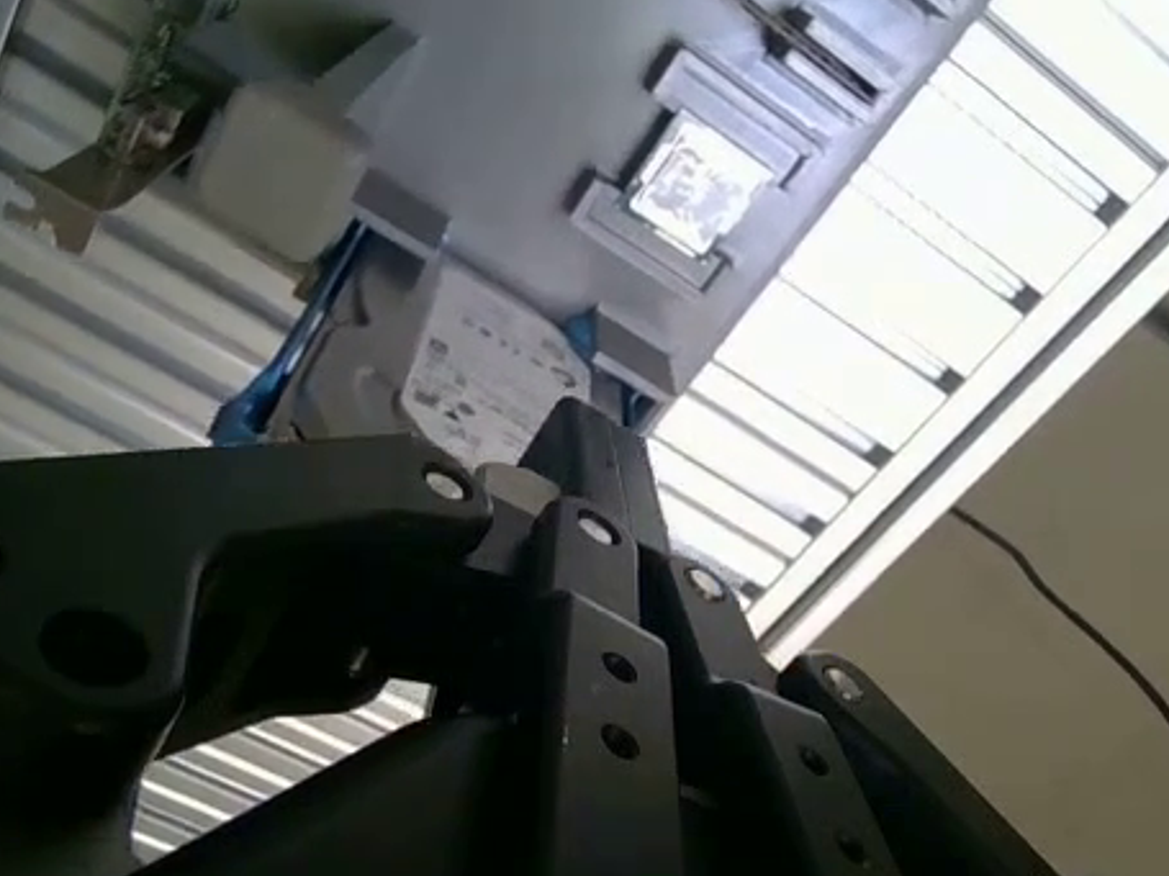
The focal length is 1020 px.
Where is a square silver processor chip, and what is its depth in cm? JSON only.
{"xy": [700, 181], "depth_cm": 32.8}
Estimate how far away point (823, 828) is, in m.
0.08
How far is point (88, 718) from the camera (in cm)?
6.5
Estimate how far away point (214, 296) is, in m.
0.37
